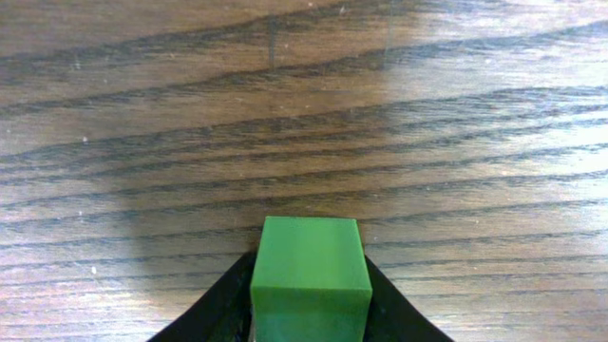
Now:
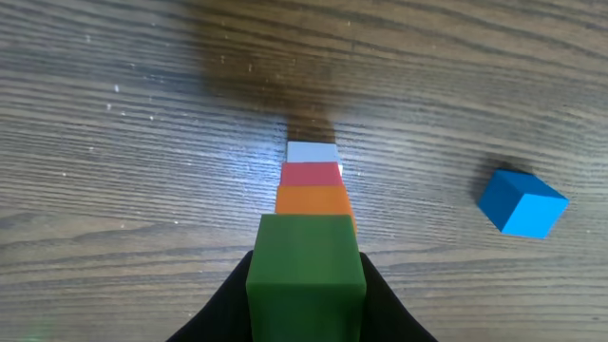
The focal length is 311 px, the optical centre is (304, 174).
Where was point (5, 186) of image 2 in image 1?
out of view
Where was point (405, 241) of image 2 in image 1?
out of view
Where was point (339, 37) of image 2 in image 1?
out of view
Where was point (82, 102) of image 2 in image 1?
out of view
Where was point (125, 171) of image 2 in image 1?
out of view
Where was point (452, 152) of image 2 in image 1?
out of view
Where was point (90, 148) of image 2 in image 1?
out of view
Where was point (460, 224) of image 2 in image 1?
out of view
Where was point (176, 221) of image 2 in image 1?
out of view
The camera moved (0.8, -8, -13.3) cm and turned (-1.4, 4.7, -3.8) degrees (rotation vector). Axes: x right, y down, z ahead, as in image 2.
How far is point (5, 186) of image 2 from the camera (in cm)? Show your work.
In image 1: out of view, so can't triangulate
Depth ≈ 17.3 cm
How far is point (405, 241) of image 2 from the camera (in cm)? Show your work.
In image 1: out of view, so can't triangulate
Depth ≈ 19.9 cm
